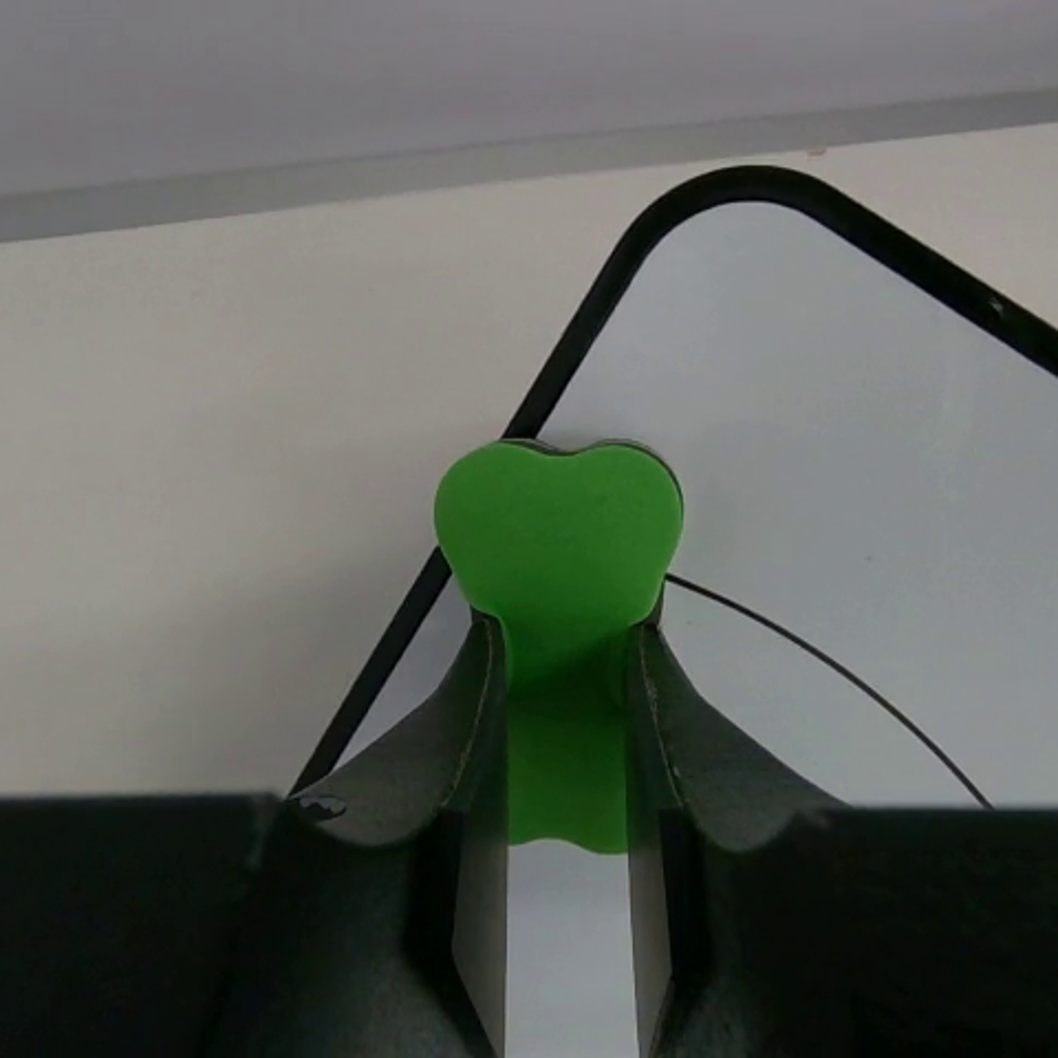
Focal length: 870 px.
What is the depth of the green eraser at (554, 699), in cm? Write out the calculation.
Real span ≈ 6.3 cm
Opposite edges: (551, 839), (560, 451)
Span in pixels = √((560 - 551)² + (839 - 451)²) = 388 px
Distance from the camera = focal length · real span / span in pixels = 870 · 6.3 / 388 = 14.1 cm
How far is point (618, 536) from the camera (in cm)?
13.9
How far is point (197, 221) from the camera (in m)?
0.331
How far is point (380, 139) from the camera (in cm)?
34.6
